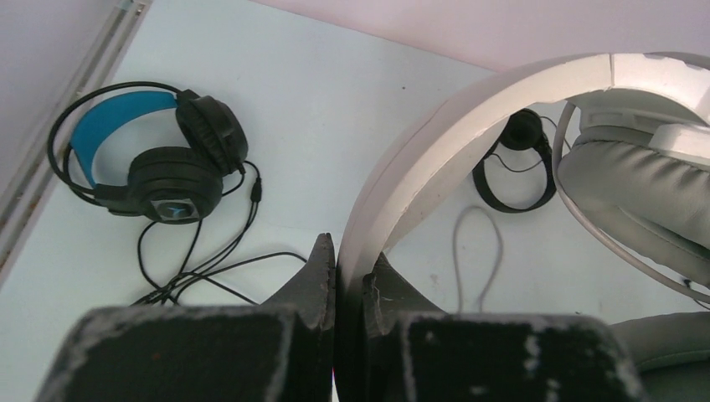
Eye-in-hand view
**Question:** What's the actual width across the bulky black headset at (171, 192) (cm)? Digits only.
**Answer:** 22.8

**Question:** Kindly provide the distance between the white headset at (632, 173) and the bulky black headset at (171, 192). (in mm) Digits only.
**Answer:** 388

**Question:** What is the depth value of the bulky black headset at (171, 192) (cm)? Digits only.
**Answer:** 37.8

